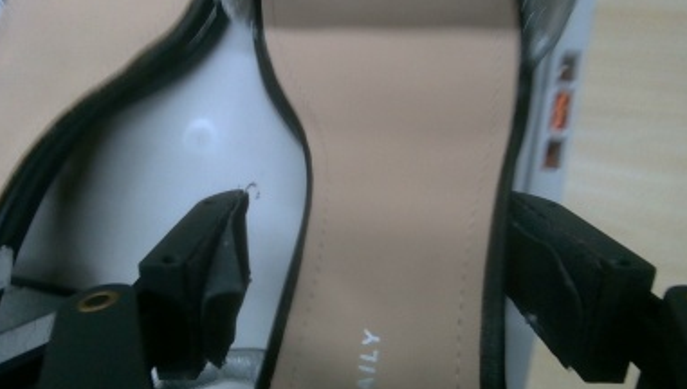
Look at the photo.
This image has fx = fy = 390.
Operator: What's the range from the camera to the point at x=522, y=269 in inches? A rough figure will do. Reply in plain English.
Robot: 4 inches or so.
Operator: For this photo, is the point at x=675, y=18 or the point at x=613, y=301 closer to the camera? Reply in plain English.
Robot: The point at x=613, y=301 is in front.
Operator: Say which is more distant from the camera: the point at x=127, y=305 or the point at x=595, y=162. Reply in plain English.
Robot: The point at x=595, y=162, it's more distant.
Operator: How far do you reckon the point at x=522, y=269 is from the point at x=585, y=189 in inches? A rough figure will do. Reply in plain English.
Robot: roughly 9 inches
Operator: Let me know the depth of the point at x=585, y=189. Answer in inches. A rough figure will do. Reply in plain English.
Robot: I'd estimate 11 inches.
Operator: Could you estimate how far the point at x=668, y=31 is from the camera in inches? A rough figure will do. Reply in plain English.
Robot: Estimated at 10 inches.
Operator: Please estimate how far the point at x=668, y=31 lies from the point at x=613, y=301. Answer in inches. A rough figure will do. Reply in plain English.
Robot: That's roughly 11 inches.
